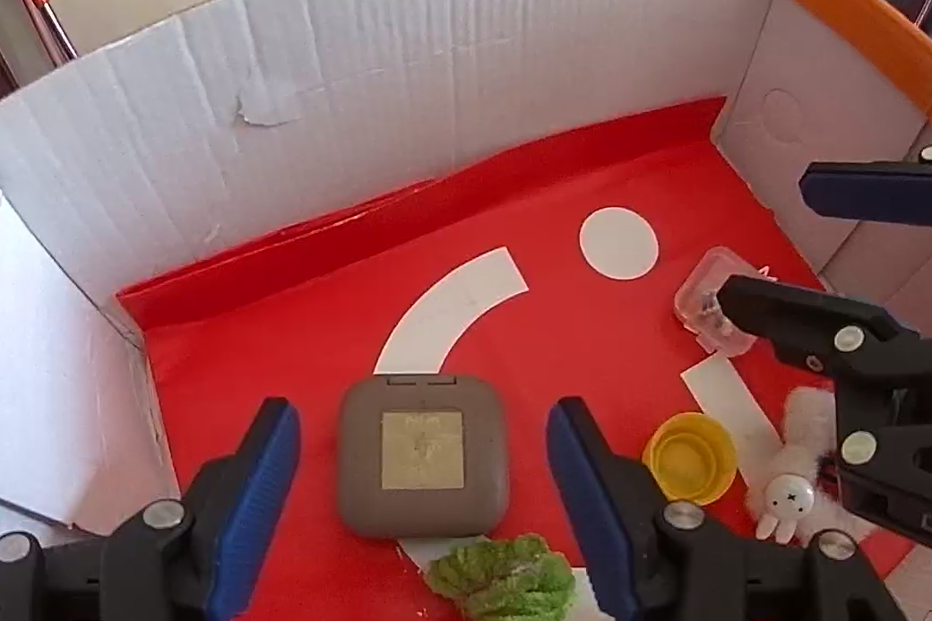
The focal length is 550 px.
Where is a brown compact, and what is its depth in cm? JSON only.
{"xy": [418, 442], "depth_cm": 14.5}
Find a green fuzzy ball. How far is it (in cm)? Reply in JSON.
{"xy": [513, 591], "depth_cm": 11.6}
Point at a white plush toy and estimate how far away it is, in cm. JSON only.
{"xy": [787, 507], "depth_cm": 12.5}
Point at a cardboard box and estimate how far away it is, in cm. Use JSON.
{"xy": [294, 99], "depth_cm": 14.2}
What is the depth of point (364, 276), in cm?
19.3
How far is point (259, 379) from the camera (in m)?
0.17
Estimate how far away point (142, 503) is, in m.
0.13
